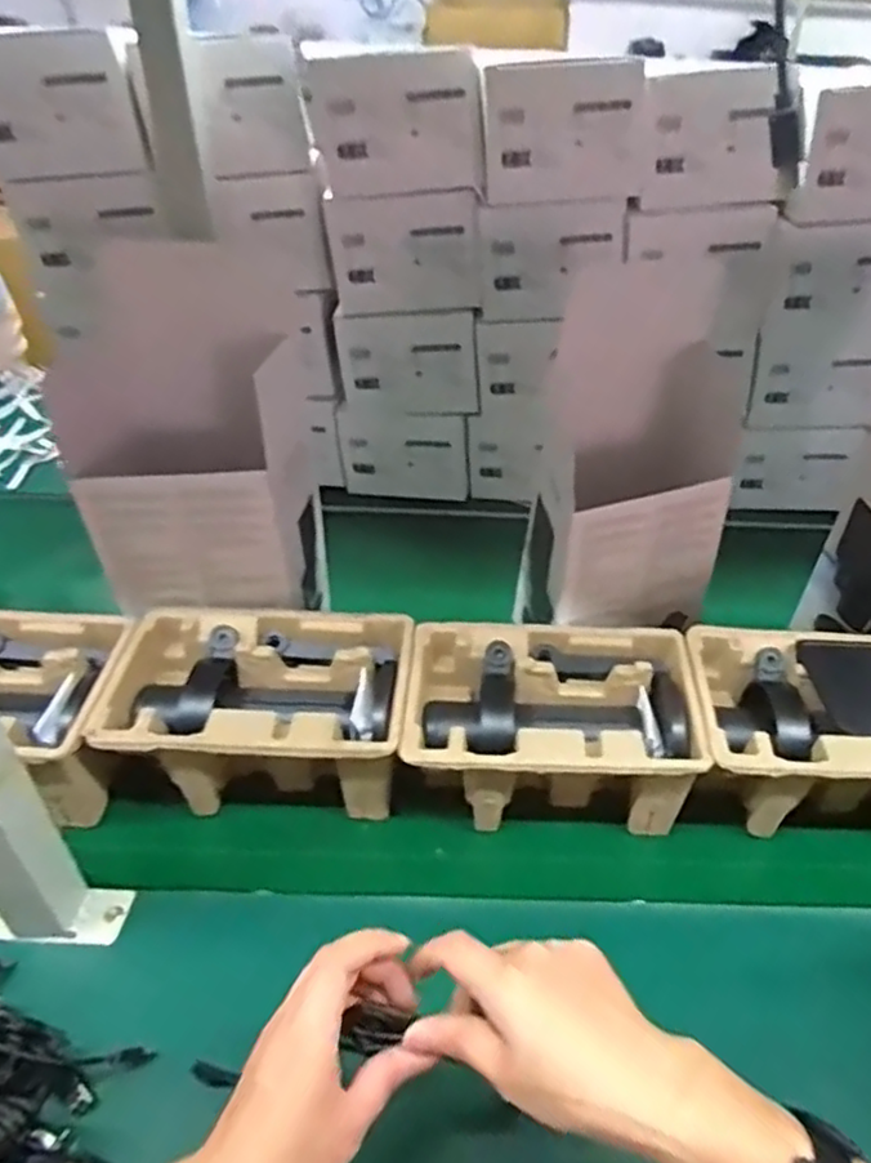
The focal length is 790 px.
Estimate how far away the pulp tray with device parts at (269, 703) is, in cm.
64.9
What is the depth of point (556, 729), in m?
0.603
